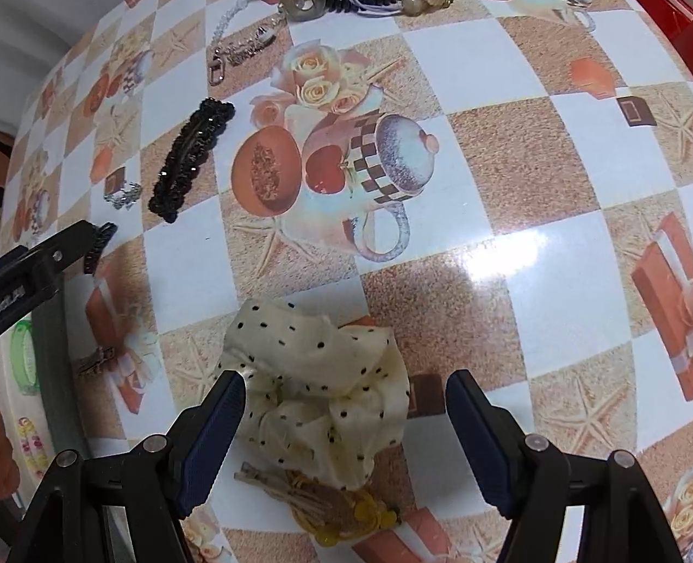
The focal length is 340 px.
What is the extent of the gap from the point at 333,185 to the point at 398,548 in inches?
7.79

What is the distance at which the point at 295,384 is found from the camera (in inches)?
4.45

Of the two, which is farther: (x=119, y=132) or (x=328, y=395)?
(x=119, y=132)

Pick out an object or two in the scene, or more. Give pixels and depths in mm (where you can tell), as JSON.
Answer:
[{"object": "metal chain", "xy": [239, 44]}, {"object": "cream polka-dot scrunchie", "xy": [320, 386], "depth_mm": 107}]

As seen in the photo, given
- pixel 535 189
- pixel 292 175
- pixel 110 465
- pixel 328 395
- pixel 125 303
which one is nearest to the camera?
pixel 110 465

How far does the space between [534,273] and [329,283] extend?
0.317 feet

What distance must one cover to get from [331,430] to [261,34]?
0.791ft

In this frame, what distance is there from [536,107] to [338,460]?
0.19 metres

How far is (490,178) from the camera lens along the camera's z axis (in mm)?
143

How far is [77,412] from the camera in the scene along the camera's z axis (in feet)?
0.66

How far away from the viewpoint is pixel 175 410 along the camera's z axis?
175mm

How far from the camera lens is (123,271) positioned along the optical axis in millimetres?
192

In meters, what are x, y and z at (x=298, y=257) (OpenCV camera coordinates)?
(-0.024, -0.012, 0.162)

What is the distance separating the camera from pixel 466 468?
5.38 inches

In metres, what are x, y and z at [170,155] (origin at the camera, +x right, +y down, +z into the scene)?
(-0.110, -0.079, 0.178)

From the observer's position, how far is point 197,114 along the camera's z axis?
6.95 inches

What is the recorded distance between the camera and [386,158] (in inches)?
6.11

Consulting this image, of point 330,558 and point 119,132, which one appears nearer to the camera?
point 330,558
